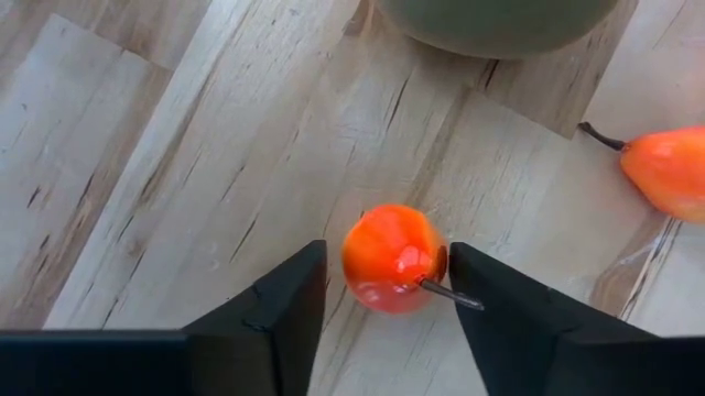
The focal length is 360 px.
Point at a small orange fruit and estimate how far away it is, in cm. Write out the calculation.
Position in the image: (394, 249)
Opposite edges: (364, 304), (423, 215)
Apparent span = √((423 - 364)² + (304 - 215)²) = 107 px
Actual span ≈ 3.0 cm
Distance = focal length · actual span / apparent span = 360 · 3.0 / 107 = 10.1 cm
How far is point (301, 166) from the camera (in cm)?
12.0
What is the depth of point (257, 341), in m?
0.054
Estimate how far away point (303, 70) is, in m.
0.120
